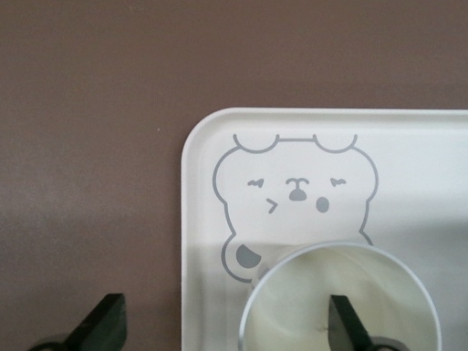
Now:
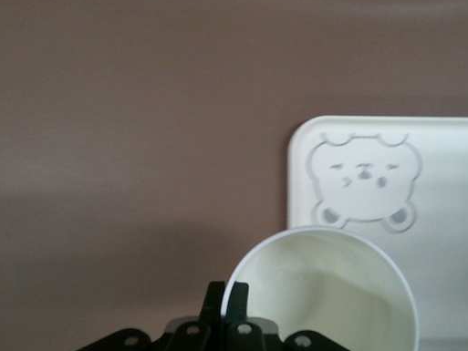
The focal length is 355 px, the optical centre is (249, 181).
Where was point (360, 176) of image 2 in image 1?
[291, 196]
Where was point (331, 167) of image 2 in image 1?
[249, 184]
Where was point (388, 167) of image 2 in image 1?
[330, 182]
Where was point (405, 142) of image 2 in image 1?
[353, 147]
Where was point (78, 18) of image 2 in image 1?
out of view
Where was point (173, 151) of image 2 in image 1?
[12, 165]
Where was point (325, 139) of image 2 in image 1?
[238, 143]
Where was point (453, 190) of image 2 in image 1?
[425, 214]
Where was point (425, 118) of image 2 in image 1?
[380, 113]
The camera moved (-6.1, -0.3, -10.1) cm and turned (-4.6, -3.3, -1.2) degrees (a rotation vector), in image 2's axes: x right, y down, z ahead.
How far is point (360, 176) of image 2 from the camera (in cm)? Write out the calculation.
Match in image 1: (291, 196)
Lens distortion: small
Without the rotation = (291, 196) rotated by (4.6, 3.3, 1.2) degrees = (312, 169)
Parallax in x = 312 - 360 = -48 px
Pixels from centre = 312 - 249 = 63 px
Depth = (focal length * move right - pixels from centre * move ahead) / parallax = (355 * (-6.1) - 63 * (-10.1)) / (-48) = (-2165.5 - (-636.3)) / (-48) = -1529.2 / (-48) = 31.9 cm
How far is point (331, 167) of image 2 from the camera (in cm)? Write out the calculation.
Match in image 1: (249, 184)
Lens distortion: small
Without the rotation = (249, 184) rotated by (4.6, 3.3, 1.2) degrees = (270, 156)
Parallax in x = 270 - 331 = -61 px
Pixels from centre = 270 - 249 = 21 px
Depth = (focal length * move right - pixels from centre * move ahead) / parallax = (355 * (-6.1) - 21 * (-10.1)) / (-61) = (-2165.5 - (-212.1)) / (-61) = -1953.4 / (-61) = 32.0 cm
